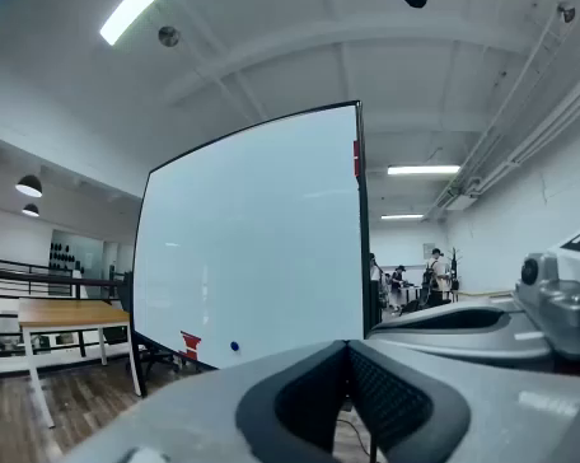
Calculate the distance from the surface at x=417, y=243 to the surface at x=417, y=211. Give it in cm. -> About 104.9 centimetres, straight-line.
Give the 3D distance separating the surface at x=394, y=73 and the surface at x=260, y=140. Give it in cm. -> Around 335.7 centimetres, point to point.
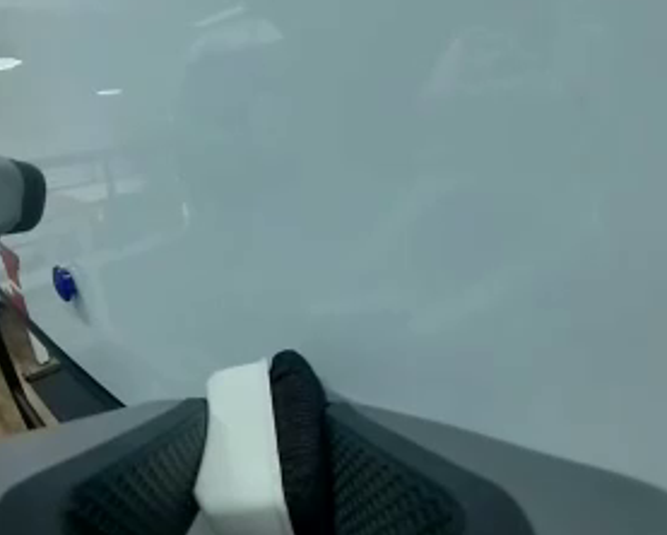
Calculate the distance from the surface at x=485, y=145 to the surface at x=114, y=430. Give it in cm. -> About 11.6 centimetres, straight-line.
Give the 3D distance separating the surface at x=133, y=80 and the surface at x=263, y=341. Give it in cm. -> Around 13.3 centimetres, point to point.
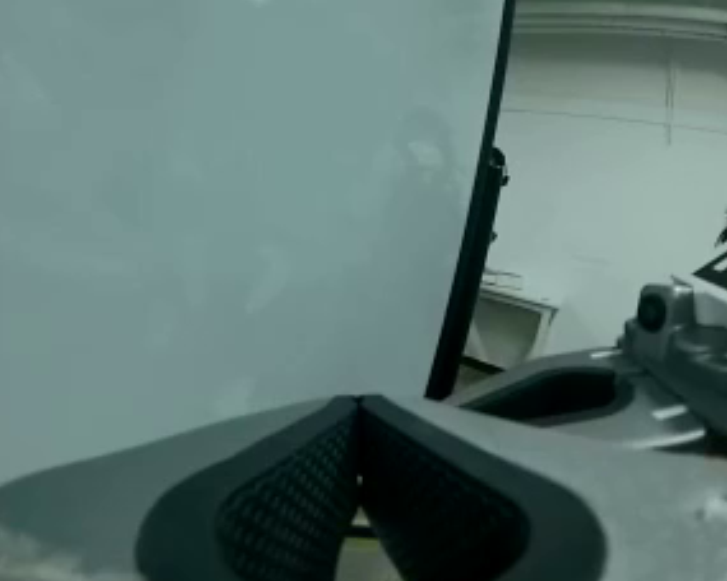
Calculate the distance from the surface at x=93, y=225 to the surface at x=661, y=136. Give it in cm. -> About 289.8 centimetres, straight-line.
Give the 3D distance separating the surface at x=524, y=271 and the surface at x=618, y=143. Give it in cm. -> Around 103.9 centimetres, point to point.
